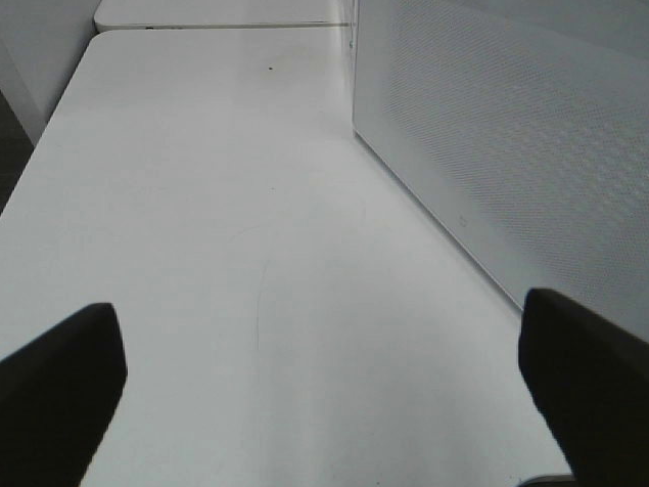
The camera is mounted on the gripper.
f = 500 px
Report the depth value at the perforated white panel near column 509, row 131.
Answer: Somewhere near 13.2 in.
Using depth, how far is the perforated white panel near column 509, row 131 from point column 144, row 399?
Answer: The distance is about 12.3 in.
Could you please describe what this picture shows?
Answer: The picture shows a mostly bare white surface with a few faint marks, a grey panel with a fine dotted texture standing along the right side, and two dark gripper fingers at the lower corners.
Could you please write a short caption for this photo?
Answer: An empty white work surface beside a grey dotted panel, seen from between two dark gripper fingers.
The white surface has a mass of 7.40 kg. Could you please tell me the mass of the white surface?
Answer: The mass of the white surface is 7.40 kg.
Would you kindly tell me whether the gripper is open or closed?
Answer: The gripper is open.
quick q: point column 631, row 76 farther from cam than point column 220, row 340? Yes or no?
Answer: No.
